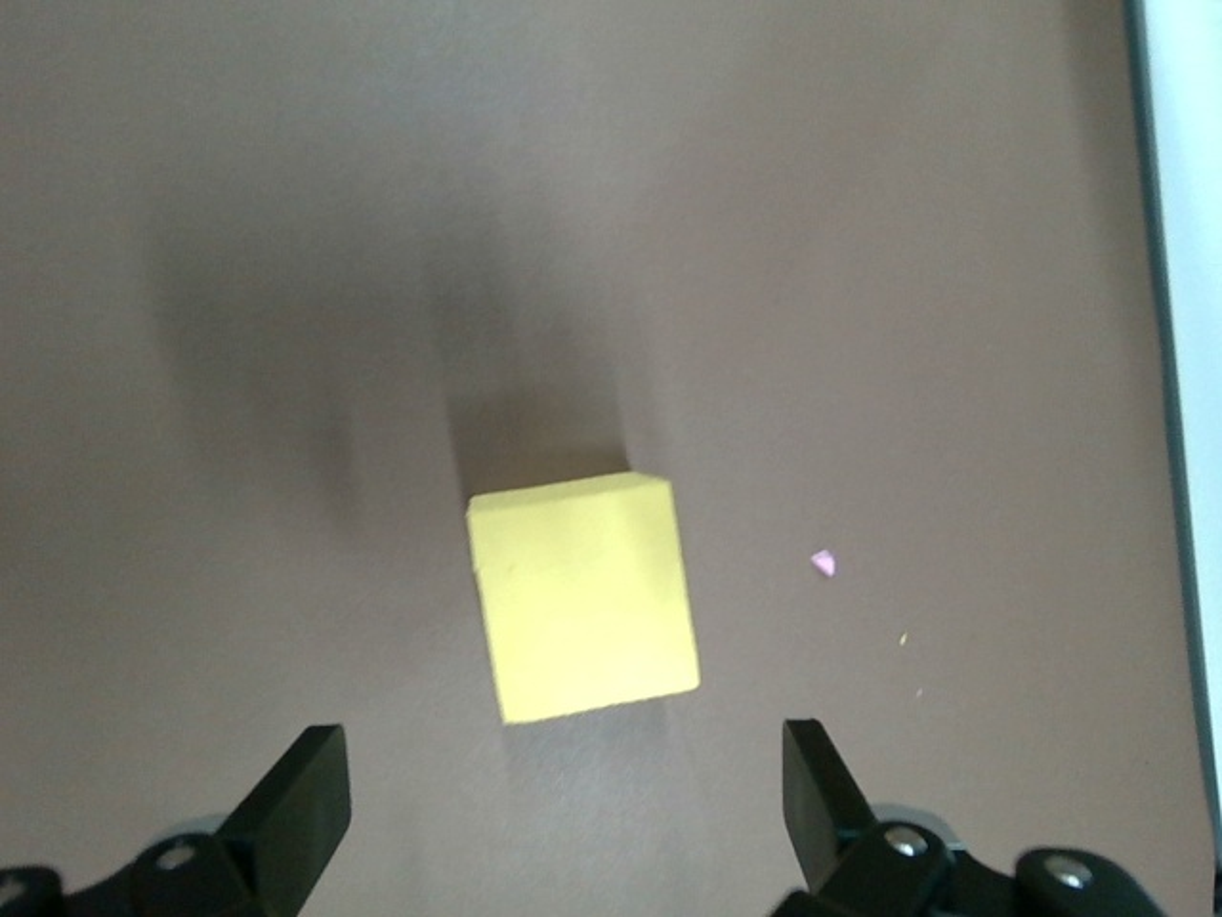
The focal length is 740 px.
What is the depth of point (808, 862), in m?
0.128
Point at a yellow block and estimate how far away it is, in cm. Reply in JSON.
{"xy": [579, 558], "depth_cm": 21.8}
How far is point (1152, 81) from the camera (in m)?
0.296
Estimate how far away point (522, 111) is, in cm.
25.8
